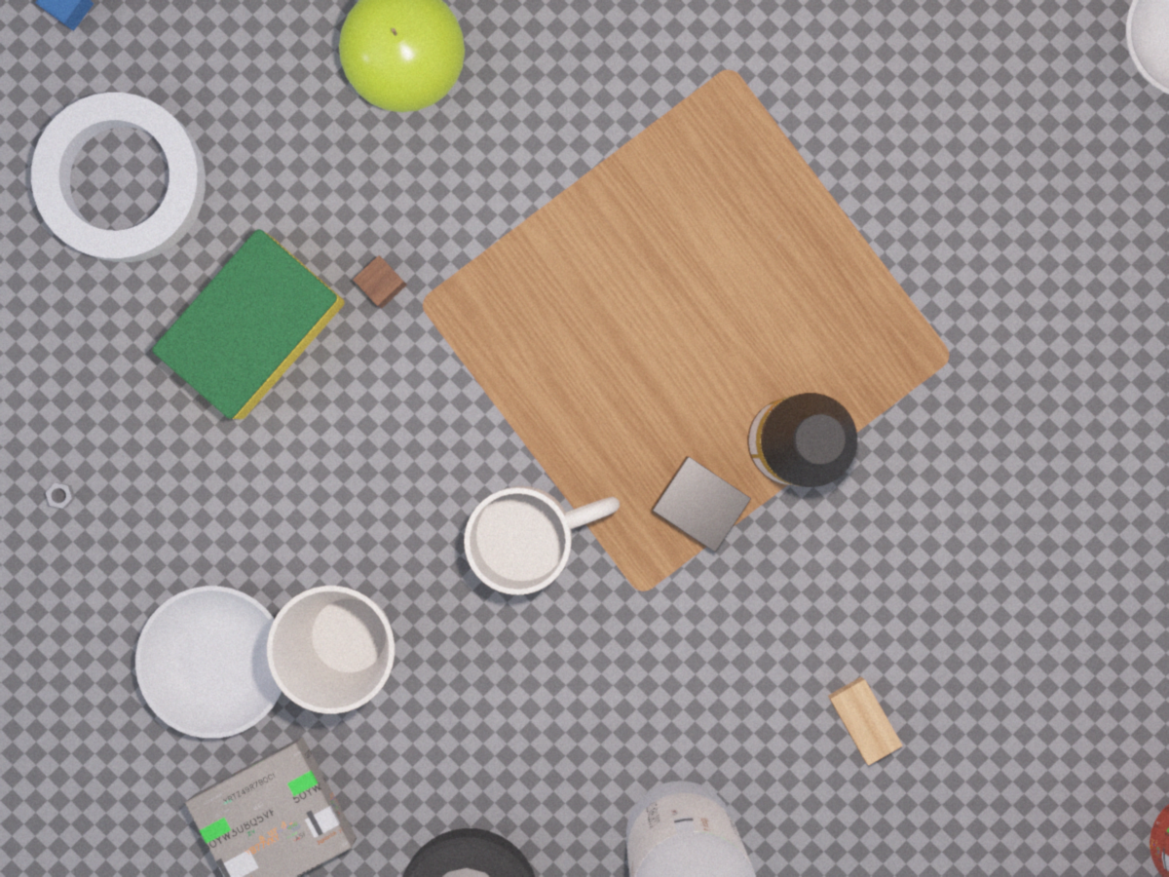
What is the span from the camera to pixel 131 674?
1.119 m

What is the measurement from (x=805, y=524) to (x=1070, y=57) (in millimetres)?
375

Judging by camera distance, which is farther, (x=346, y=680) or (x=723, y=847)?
(x=346, y=680)

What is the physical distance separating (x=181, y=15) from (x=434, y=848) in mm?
601

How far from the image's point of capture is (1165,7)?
111.9cm

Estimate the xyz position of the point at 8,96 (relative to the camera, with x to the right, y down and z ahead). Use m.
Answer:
(-0.402, -0.238, 1.123)

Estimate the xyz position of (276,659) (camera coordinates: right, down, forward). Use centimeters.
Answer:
(-19.9, 14.3, 104.1)

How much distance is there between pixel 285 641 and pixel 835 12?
1.881 feet

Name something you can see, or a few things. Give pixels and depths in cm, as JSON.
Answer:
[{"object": "block", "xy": [865, 720], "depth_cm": 110.4}]

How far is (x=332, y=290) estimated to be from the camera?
110.0 cm

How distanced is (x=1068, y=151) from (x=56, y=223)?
701 mm

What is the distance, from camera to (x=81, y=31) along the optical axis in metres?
1.123

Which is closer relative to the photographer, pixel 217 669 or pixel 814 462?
pixel 814 462

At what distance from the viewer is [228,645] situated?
111.5cm

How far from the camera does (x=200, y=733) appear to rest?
109.6cm

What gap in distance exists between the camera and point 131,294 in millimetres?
1122

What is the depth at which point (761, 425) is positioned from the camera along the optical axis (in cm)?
104.4
